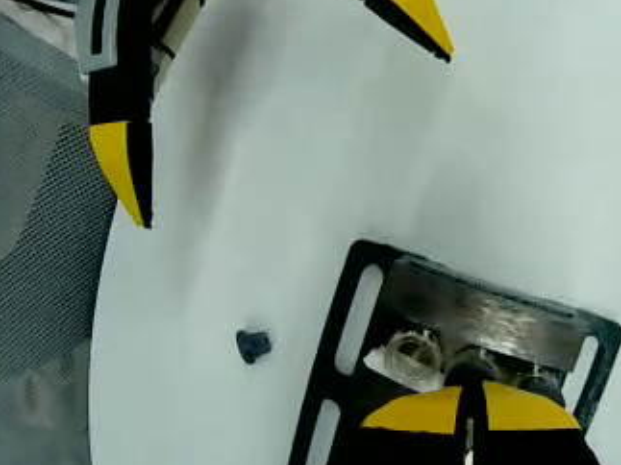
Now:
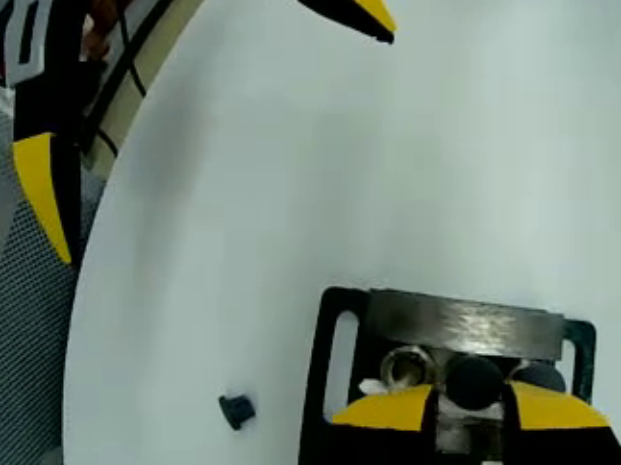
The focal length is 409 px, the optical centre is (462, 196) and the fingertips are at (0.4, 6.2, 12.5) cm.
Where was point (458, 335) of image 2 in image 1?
[472, 327]
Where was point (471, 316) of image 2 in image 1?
[491, 309]
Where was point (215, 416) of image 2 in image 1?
[230, 349]
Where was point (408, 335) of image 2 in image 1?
[421, 317]
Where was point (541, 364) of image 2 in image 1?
[549, 373]
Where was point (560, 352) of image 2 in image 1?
[576, 357]
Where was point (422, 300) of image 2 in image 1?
[443, 283]
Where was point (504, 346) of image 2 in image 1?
[517, 347]
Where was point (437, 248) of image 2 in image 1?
[473, 221]
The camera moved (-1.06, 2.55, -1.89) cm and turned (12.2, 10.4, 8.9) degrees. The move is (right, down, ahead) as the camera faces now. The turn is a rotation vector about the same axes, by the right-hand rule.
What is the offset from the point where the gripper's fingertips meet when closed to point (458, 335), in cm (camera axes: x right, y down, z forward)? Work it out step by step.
In image 1: (472, 327)
Lens distortion: small
Without the rotation = (472, 327) rotated by (-12.2, -10.4, -8.9) degrees = (424, 436)
Shift in y = 436 - 335 = 101 px
Pixels from centre = 436 - 196 = 240 px
Depth = (focal length × move down - pixels from centre × move ahead) / shift = (409 × 2.55 - 240 × (-1.89)) / 101 = (1042.95 - (-453.6)) / 101 = 1496.55 / 101 = 14.8 cm
Right of the camera ≈ -0.1 cm
Down from the camera ≈ 5.2 cm
From the fingertips = (right, down, depth) - fingertips = (-0.1, 5.2, 14.8) - (0.4, 6.2, 12.5) = (-0.5, -1.0, 2.3) cm
Between the fingers? no
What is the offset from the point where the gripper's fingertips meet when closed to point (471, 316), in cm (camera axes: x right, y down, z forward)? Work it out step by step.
In image 1: (491, 309)
Lens distortion: small
Without the rotation = (491, 309) rotated by (-12.2, -10.4, -8.9) degrees = (442, 409)
Shift in y = 409 - 316 = 93 px
Pixels from centre = 409 - 196 = 213 px
Depth = (focal length × move down - pixels from centre × move ahead) / shift = (409 × 2.55 - 213 × (-1.89)) / 93 = (1042.95 - (-402.57)) / 93 = 1445.52 / 93 = 15.5 cm
Right of the camera ≈ 0.4 cm
Down from the camera ≈ 4.7 cm
From the fingertips = (right, down, depth) - fingertips = (0.4, 4.7, 15.5) - (0.4, 6.2, 12.5) = (0.0, -1.5, 3.0) cm
Between the fingers? no
